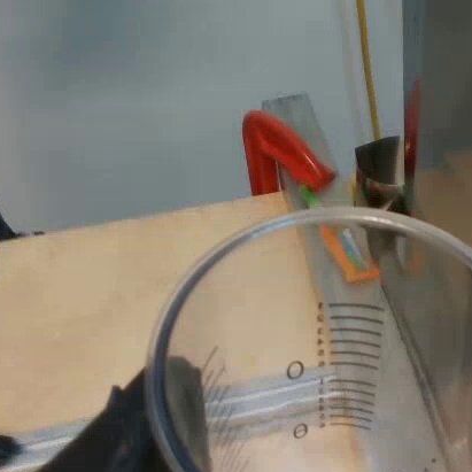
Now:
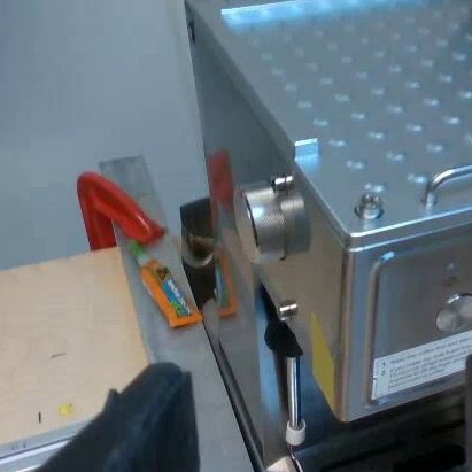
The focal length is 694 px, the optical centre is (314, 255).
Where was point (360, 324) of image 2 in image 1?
out of view
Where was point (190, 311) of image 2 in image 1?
[367, 266]
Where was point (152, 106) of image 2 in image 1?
[302, 43]
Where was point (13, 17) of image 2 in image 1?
out of view
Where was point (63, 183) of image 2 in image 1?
[211, 125]
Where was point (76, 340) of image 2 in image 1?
[244, 289]
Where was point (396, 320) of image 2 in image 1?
out of view
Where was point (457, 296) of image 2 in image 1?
out of view
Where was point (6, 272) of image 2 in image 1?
[171, 215]
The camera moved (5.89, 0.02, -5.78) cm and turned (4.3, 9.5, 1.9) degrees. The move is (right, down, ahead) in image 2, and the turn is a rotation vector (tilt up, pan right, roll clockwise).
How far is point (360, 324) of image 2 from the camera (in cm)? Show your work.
Match in image 1: out of view, so can't triangulate
Estimated depth ~ 26.2 cm
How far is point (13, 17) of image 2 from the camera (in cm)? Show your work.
Match in image 1: out of view, so can't triangulate
Estimated depth ~ 105.2 cm
